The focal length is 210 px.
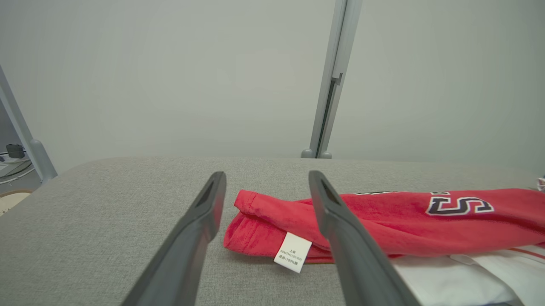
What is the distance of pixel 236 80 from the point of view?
2.079 ft

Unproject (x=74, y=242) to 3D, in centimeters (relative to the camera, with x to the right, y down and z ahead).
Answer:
(-22.0, 9.0, 22.1)

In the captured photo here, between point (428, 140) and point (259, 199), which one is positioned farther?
point (428, 140)

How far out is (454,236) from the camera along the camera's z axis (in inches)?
7.94

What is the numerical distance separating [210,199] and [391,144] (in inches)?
32.02

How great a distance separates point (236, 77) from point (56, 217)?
0.526 meters

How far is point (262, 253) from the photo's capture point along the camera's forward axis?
198 mm

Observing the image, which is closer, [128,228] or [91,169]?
[128,228]

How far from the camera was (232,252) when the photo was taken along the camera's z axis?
0.221 m

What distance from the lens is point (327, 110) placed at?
2.302ft

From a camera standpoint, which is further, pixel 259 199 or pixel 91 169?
pixel 91 169

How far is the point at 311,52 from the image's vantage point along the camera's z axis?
605 mm

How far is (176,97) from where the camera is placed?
2.134 feet

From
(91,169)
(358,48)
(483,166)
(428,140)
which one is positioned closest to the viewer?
(91,169)

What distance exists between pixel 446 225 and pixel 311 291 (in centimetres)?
15.7

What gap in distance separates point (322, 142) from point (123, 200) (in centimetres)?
61.9

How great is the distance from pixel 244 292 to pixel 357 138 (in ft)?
2.199

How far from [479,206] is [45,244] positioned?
1.578 ft

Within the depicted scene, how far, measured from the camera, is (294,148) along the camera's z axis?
0.765 metres

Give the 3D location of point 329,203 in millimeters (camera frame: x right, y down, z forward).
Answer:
(23, 17, 83)

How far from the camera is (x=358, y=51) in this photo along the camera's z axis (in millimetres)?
595

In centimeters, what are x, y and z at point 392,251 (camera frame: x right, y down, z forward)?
(11.6, 8.7, 19.9)

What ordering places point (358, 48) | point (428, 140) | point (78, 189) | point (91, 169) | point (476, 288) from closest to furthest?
1. point (476, 288)
2. point (78, 189)
3. point (91, 169)
4. point (358, 48)
5. point (428, 140)
